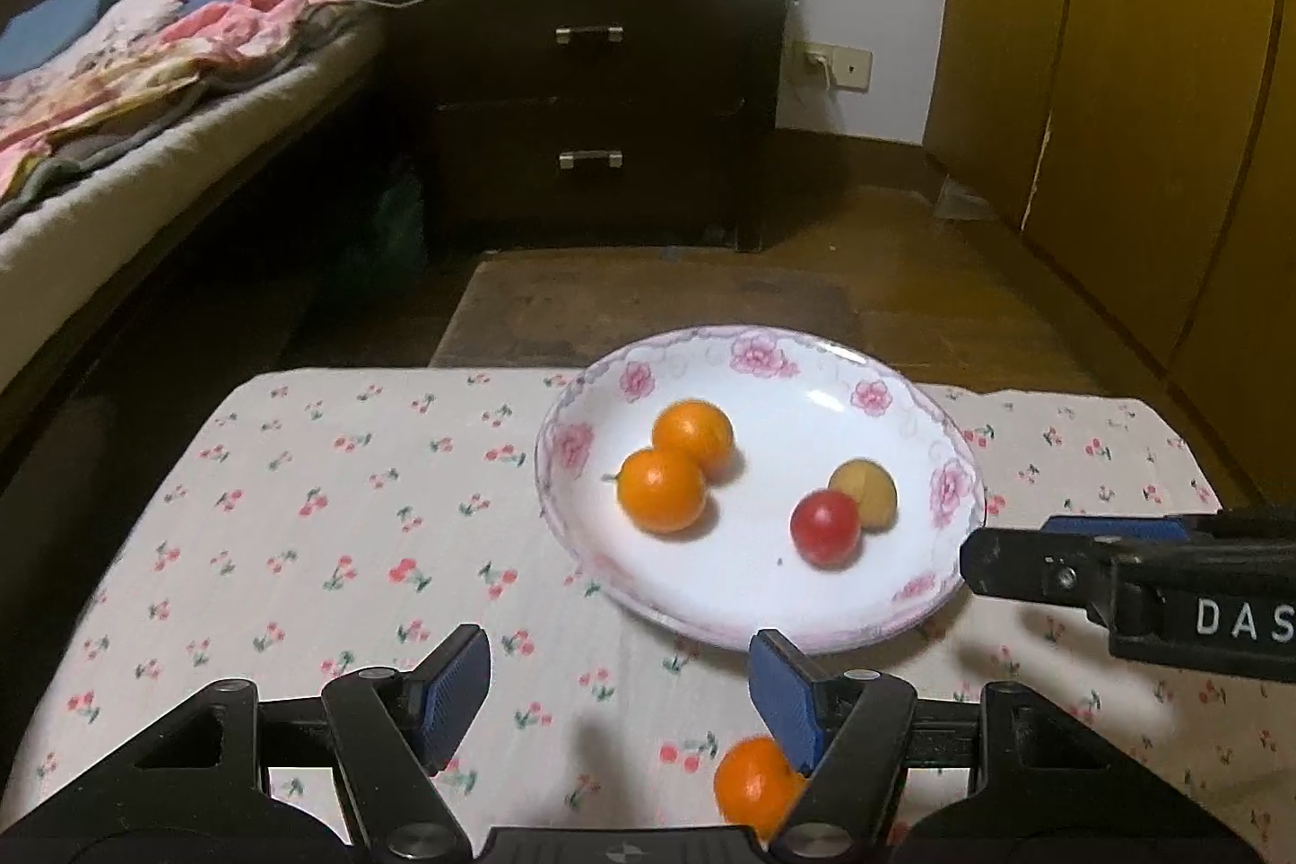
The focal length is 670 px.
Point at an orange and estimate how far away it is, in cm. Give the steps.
Pixel: (657, 484)
Endpoints: (617, 491), (706, 491)
Size in pixels = 706 − 617 = 89 px
Physical size ≈ 3.5 cm
Distance from the camera = focal length × physical size / size in pixels = 670 × 3.5 / 89 = 26.3 cm
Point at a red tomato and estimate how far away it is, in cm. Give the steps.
Pixel: (827, 517)
Endpoints: (825, 490), (825, 567)
Size in pixels = 567 − 490 = 77 px
Physical size ≈ 3.0 cm
Distance from the camera = focal length × physical size / size in pixels = 670 × 3.0 / 77 = 26.1 cm
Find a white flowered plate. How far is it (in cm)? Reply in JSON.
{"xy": [806, 404], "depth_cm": 32.3}
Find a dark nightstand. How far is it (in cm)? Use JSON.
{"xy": [592, 95], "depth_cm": 84.9}
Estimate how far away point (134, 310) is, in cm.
32.5
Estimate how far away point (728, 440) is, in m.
0.284
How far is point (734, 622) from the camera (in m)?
0.235
